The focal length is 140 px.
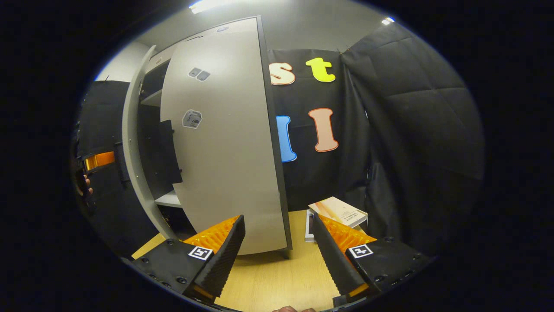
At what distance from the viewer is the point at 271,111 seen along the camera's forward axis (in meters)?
0.267

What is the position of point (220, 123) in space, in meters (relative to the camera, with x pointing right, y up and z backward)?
(-0.114, 0.079, -0.249)

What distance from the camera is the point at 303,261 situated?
0.385 meters

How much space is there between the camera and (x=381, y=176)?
0.656 meters

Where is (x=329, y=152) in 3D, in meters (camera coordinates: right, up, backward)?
(0.307, 0.045, -0.781)

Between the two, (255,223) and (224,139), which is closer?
(224,139)

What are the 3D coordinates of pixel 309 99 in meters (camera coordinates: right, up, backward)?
(0.192, 0.404, -0.742)

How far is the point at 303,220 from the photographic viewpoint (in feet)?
2.196

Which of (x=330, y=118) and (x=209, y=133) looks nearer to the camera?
(x=209, y=133)

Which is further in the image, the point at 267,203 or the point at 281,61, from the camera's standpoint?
the point at 281,61

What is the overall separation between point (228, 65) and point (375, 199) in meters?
0.998

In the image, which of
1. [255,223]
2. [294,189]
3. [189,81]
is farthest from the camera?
[294,189]

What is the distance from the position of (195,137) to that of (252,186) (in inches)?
6.64

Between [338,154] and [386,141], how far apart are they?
31.9 centimetres

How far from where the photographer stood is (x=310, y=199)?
80.5 centimetres

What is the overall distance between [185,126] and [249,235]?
340mm

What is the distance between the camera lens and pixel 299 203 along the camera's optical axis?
2.617ft

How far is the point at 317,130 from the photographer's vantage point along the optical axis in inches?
29.83

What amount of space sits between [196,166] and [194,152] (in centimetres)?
3.4

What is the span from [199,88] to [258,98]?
0.438 ft

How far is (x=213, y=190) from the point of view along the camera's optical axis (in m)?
0.271

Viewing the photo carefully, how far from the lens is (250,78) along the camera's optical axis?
0.242 metres

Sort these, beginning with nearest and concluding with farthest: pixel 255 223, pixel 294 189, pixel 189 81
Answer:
pixel 189 81
pixel 255 223
pixel 294 189
